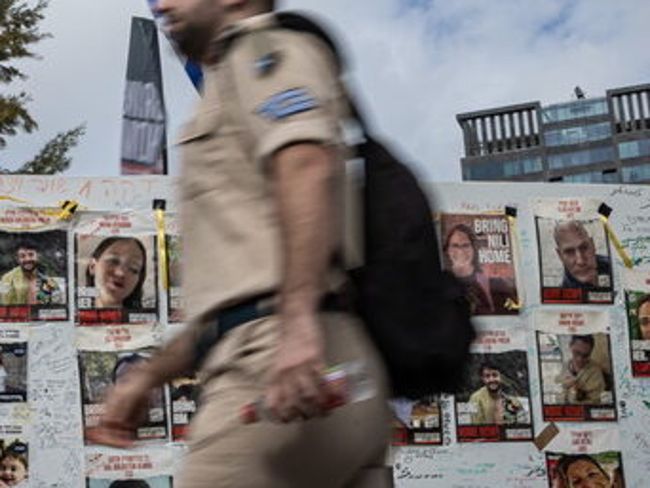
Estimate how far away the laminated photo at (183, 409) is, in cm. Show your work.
Edges: (183, 377), (183, 440)
Physical size ≈ 28.7 cm
Apparent size = 440 − 377 = 63 px
Focal length ≈ 1290 px
Distance from the camera = focal length × physical size ÷ apparent size = 1290 × 28.7 ÷ 63 = 587.7 cm
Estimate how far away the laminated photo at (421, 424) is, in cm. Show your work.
Edges: (396, 421), (444, 422)
Physical size ≈ 22.4 cm
Apparent size = √((444 − 396)² + (422 − 421)²) = 48 px
Distance from the camera = focal length × physical size ÷ apparent size = 1290 × 22.4 ÷ 48 = 602.0 cm
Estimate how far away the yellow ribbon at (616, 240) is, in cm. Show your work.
Edges: (601, 206), (629, 268)
Physical size ≈ 34.8 cm
Apparent size = √((629 − 601)² + (268 − 206)²) = 68 px
Distance from the camera = focal length × physical size ÷ apparent size = 1290 × 34.8 ÷ 68 = 660.2 cm
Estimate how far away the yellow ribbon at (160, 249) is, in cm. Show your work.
Edges: (159, 209), (163, 289)
Physical size ≈ 38.0 cm
Apparent size = √((163 − 159)² + (289 − 209)²) = 80 px
Distance from the camera = focal length × physical size ÷ apparent size = 1290 × 38.0 ÷ 80 = 612.8 cm
